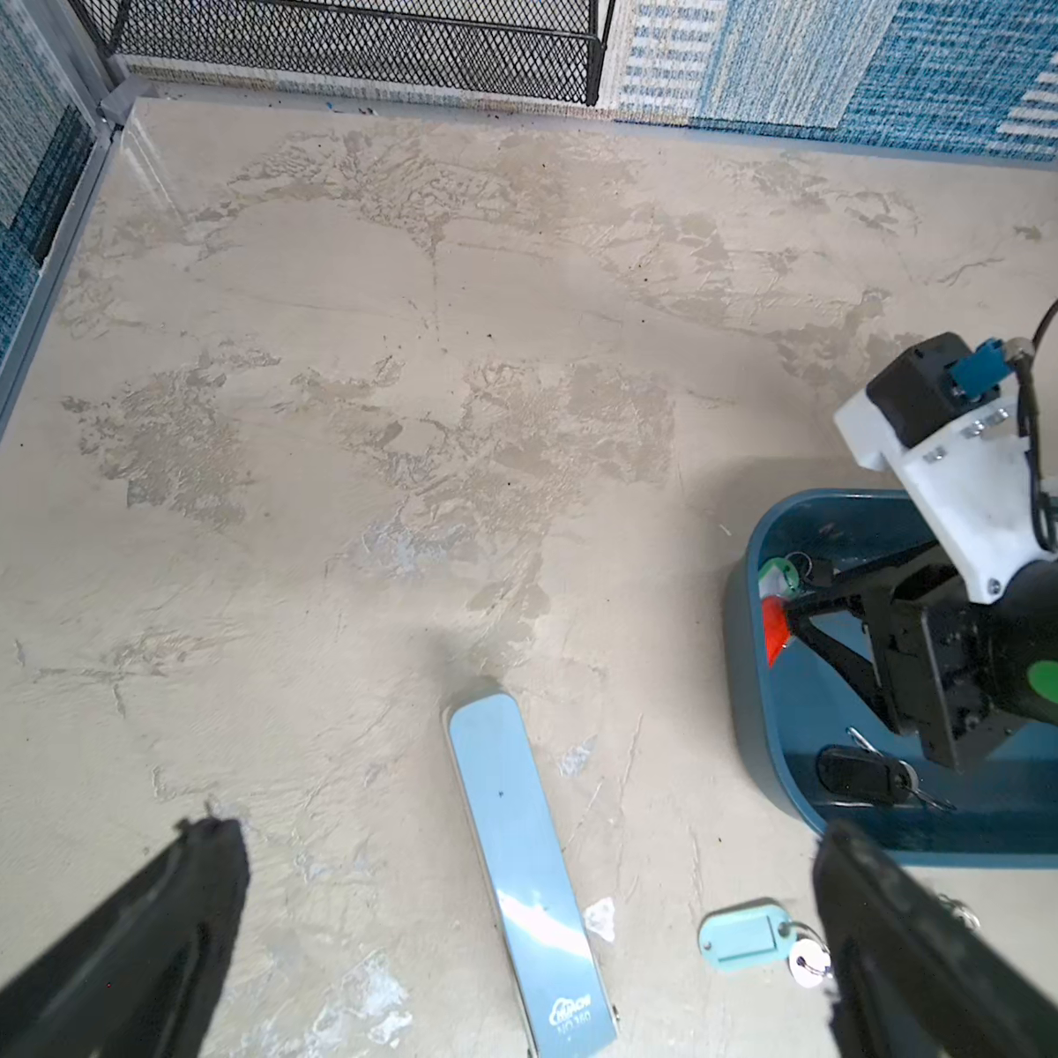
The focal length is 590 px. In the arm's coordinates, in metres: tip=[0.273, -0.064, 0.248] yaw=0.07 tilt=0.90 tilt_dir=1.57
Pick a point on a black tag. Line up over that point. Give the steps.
Black tag: pixel (860, 774)
Spot straight below the gripper: (497, 818)
Offset right in the picture ≈ 0.197 m
Offset up in the picture ≈ 0.016 m
Picture right, in the arm's axes = (cos(yaw), sin(yaw)) = (cos(0.07), sin(0.07)) = (0.998, 0.070)
Picture up, in the arm's axes = (-sin(yaw), cos(yaw)) = (-0.070, 0.998)
Move = offset right * picture right + offset up * picture up = 0.197 * (0.998, 0.070) + 0.016 * (-0.070, 0.998) = (0.195, 0.030) m
Goal = tip + move = (0.273, -0.064) + (0.195, 0.030) = (0.468, -0.034) m
Length of the move = sqrt(0.195^2 + 0.030^2) = 0.197 m
Lined up to begin with (within 0.02 m)? 0.197 >= 0.02, so no
